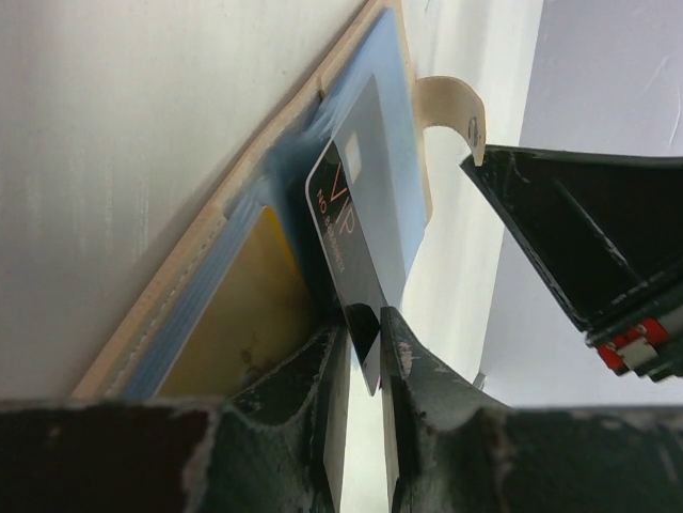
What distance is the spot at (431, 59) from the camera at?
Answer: The spot at (431, 59) sits about 19.1 cm away.
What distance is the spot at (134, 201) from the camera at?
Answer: The spot at (134, 201) sits about 7.7 cm away.
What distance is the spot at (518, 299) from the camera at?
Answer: The spot at (518, 299) sits about 60.2 cm away.
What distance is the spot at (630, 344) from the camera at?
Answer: The spot at (630, 344) sits about 13.4 cm away.
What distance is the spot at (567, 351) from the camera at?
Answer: The spot at (567, 351) sits about 58.1 cm away.
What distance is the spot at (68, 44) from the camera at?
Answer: The spot at (68, 44) sits about 6.3 cm away.
